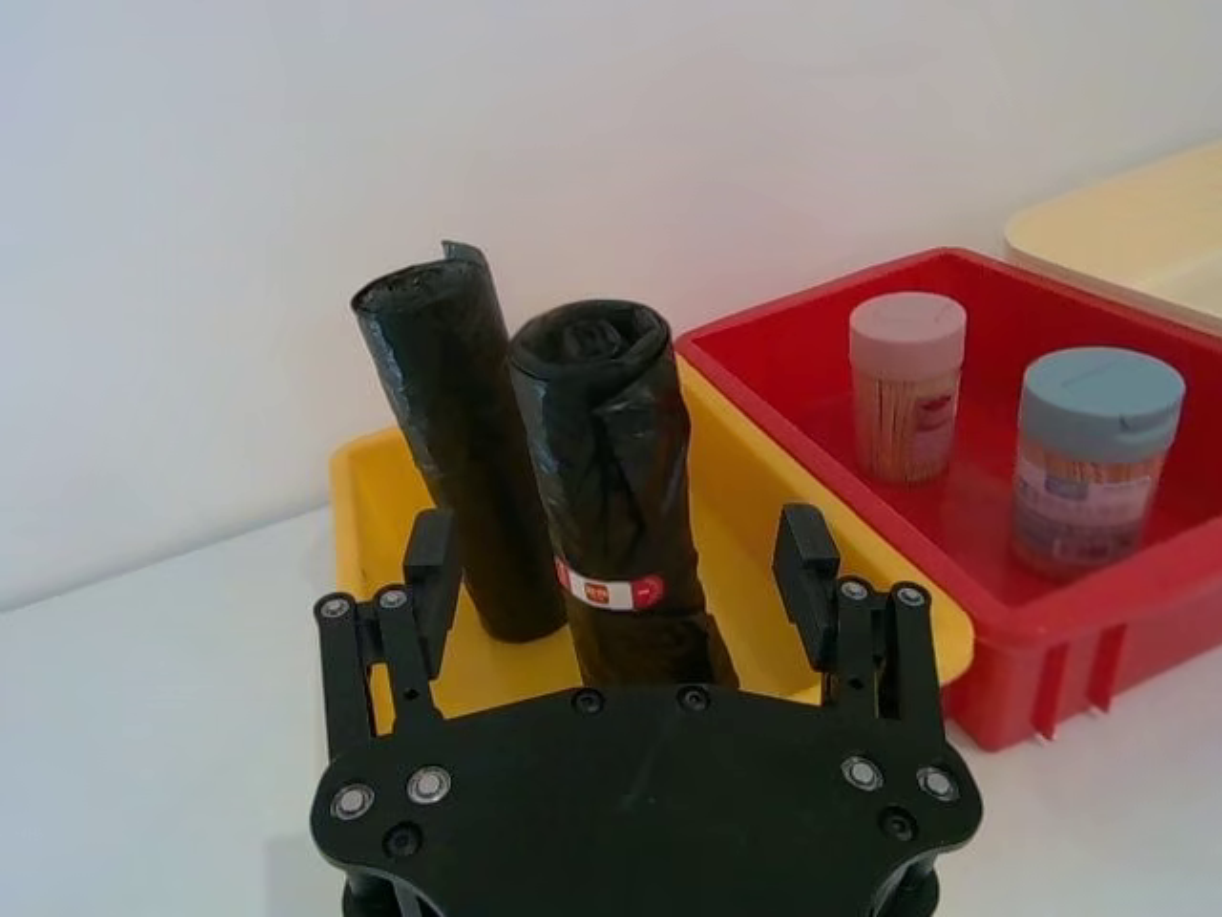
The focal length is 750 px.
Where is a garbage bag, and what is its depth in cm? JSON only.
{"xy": [430, 319], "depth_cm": 26.2}
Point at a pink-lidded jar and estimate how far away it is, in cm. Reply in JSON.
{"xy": [905, 335], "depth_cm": 35.8}
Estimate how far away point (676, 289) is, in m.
0.470
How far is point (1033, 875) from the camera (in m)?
0.231
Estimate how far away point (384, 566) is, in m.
0.361
